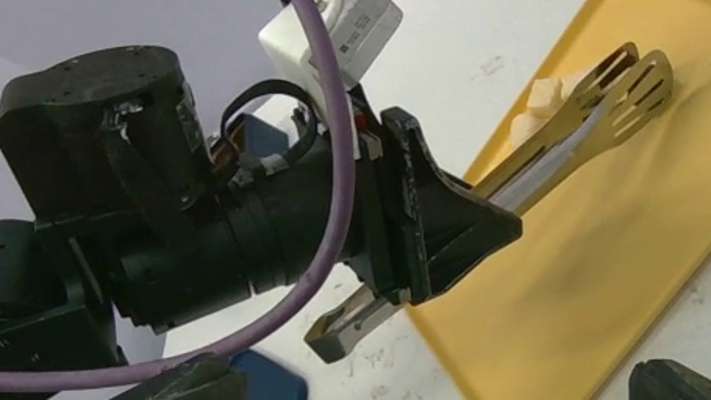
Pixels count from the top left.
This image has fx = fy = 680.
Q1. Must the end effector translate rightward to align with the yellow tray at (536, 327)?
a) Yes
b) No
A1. a

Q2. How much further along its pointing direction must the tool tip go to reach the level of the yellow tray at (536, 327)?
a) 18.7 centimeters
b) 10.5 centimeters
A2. a

